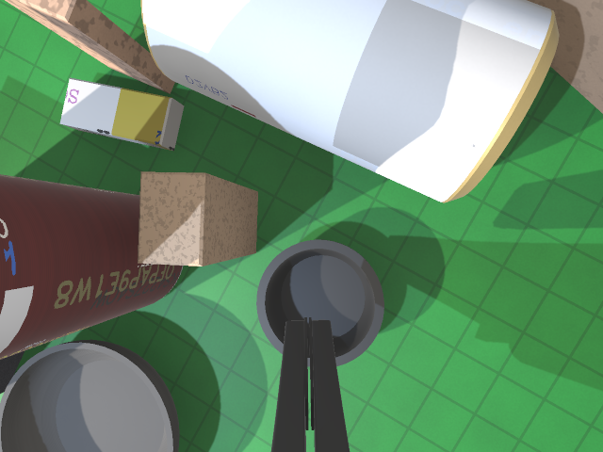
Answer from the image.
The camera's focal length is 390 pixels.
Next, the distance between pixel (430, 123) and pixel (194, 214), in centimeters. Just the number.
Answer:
7.3
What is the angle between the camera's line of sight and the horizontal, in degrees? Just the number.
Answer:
82
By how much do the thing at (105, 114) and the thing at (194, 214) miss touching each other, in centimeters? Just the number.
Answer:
2.7
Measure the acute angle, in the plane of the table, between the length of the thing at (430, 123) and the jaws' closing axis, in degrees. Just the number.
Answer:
27
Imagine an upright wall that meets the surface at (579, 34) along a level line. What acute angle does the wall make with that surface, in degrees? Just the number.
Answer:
0
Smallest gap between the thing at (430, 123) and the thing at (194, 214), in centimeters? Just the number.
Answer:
2.5
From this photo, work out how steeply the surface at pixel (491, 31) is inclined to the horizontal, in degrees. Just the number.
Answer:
15
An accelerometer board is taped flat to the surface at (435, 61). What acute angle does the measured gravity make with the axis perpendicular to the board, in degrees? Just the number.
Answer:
11
